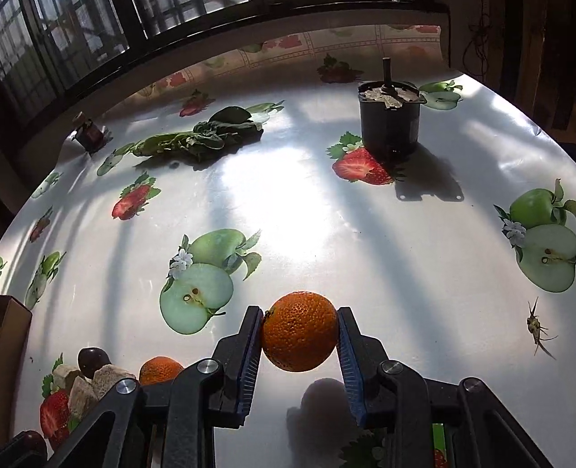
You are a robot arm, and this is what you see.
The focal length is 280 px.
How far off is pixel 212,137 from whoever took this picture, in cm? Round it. 30 centimetres
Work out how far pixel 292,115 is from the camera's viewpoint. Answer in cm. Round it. 34 centimetres
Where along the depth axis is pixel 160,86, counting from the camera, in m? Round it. 0.49 metres
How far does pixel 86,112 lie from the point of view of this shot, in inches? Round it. 42 inches
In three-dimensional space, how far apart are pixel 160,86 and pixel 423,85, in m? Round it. 0.51 metres
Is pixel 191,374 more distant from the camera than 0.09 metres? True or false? false
